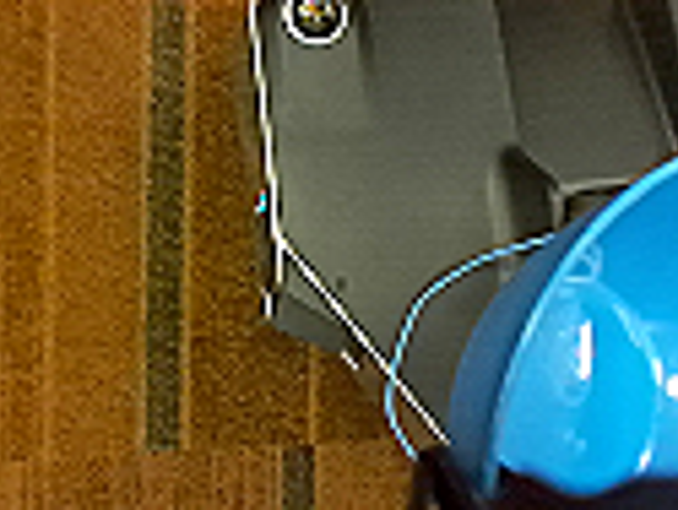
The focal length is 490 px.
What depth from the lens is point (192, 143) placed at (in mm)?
701

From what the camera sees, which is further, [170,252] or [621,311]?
[170,252]

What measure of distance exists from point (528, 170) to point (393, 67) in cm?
15.2

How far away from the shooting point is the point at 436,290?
1.313 ft

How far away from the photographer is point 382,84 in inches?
17.31

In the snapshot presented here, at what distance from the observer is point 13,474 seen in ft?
2.226

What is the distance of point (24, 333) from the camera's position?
67.6 centimetres

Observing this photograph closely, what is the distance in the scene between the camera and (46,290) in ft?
2.227

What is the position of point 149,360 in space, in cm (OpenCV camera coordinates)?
(-26.2, 14.7, 69.7)

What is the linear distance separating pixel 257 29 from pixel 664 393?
1.329ft

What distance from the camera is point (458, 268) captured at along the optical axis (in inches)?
15.93

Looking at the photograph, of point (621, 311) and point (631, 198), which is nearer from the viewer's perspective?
point (631, 198)

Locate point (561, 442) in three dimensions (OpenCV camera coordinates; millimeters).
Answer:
(80, 68, 174)

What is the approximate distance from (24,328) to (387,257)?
0.540 metres

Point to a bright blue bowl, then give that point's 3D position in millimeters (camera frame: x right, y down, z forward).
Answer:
(675, 339), at (127, 32, 179)

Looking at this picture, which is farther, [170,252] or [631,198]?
[170,252]

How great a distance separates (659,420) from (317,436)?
0.608m

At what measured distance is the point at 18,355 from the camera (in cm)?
67.6
